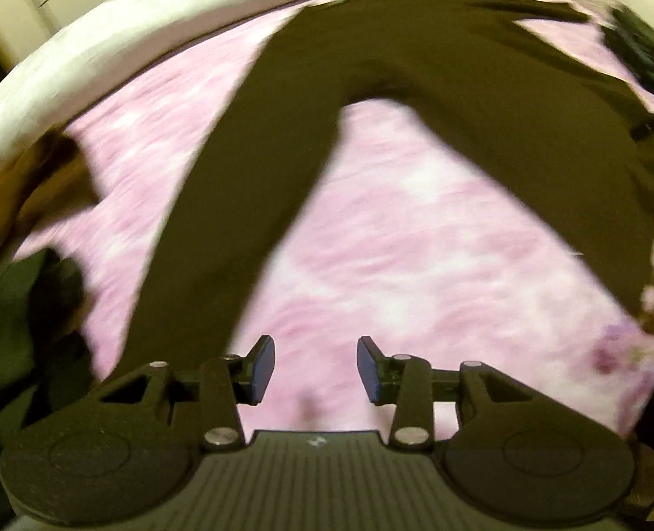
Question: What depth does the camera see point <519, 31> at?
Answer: 16.1 inches

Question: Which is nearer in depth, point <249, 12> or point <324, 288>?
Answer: Point <324, 288>

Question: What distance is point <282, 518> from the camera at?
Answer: 1.6 inches

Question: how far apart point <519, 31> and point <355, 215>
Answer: 21.2 inches

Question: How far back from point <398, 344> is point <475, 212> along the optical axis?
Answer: 1.4 inches

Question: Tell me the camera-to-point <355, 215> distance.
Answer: 10.9 inches

